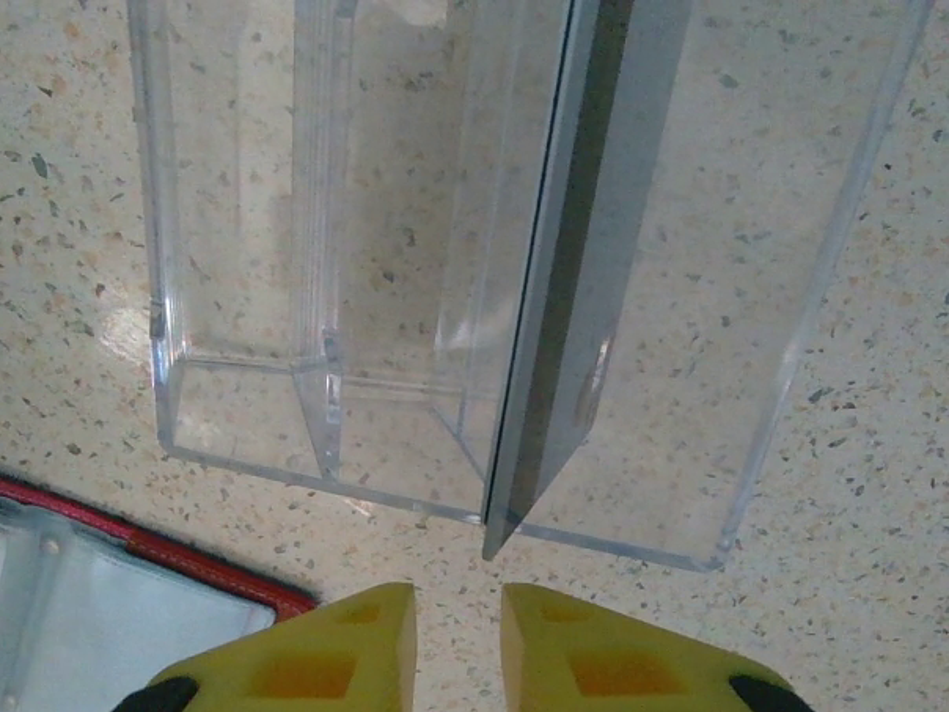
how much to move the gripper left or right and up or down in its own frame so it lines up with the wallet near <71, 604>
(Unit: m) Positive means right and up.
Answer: [-0.113, -0.066]
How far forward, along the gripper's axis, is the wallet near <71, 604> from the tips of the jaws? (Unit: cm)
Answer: 6.4
